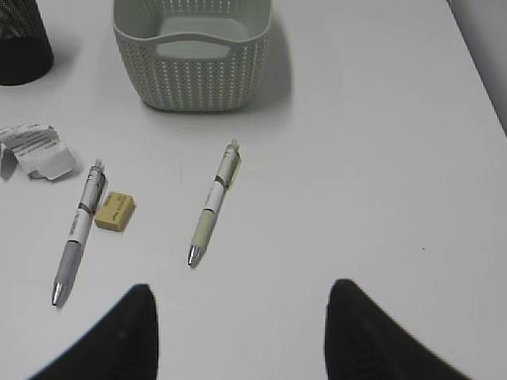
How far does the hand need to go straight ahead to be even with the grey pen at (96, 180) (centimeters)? The remaining forward travel before the fingers are even with the grey pen at (96, 180) is 30.7 cm.
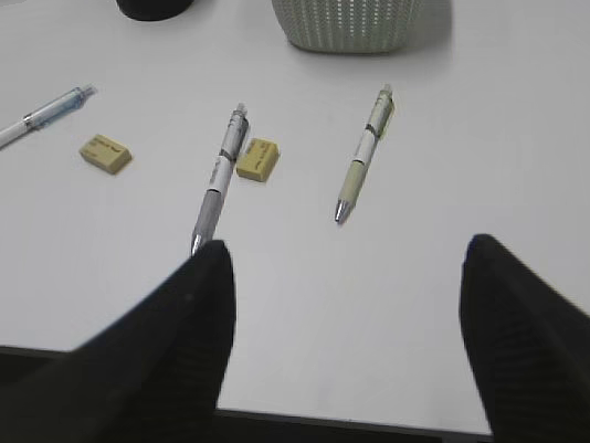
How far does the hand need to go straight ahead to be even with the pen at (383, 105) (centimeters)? The remaining forward travel before the fingers are even with the pen at (383, 105) is 33.3 cm.
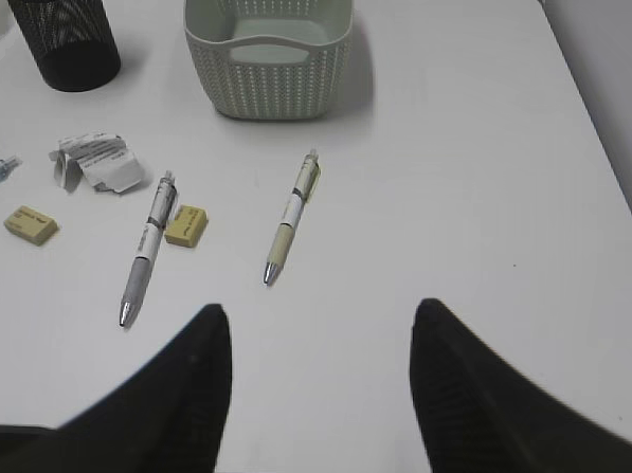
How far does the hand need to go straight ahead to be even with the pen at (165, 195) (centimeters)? The remaining forward travel before the fingers are even with the pen at (165, 195) is 30.6 cm.
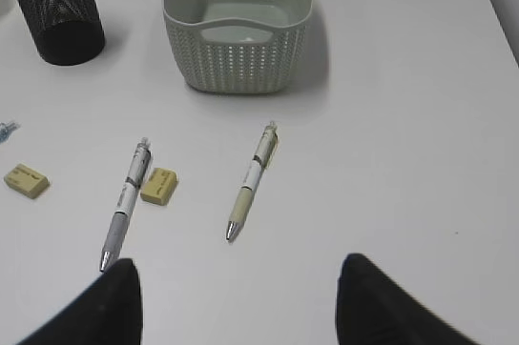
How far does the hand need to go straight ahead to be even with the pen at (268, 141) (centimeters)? The remaining forward travel before the fingers are even with the pen at (268, 141) is 32.9 cm.
